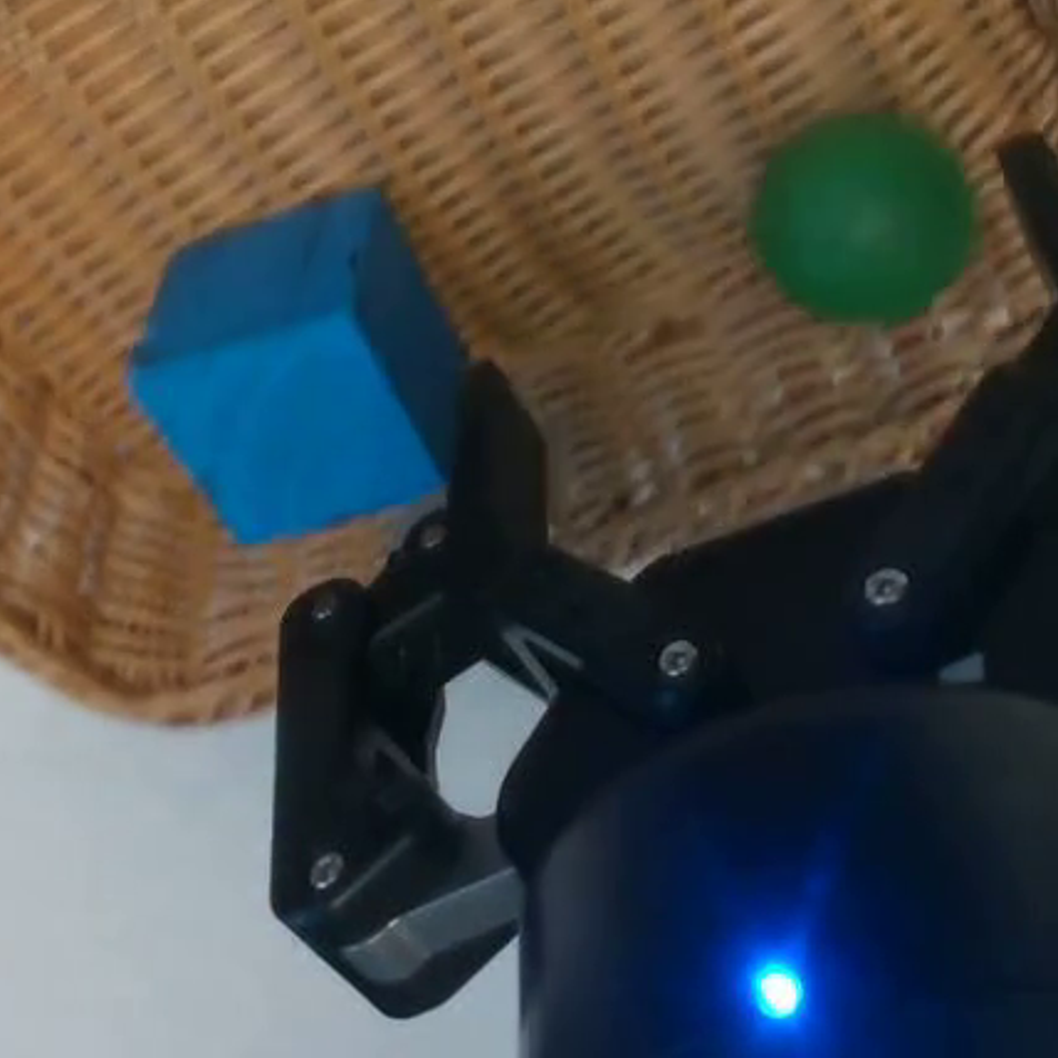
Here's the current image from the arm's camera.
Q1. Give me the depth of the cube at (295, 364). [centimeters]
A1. 29.1 cm from the camera.

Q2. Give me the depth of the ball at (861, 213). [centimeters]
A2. 29.3 cm from the camera.

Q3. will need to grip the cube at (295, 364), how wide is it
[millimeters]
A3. About 68 mm, judging by the image.

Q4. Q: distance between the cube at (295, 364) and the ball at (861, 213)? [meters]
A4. approx 0.114 m

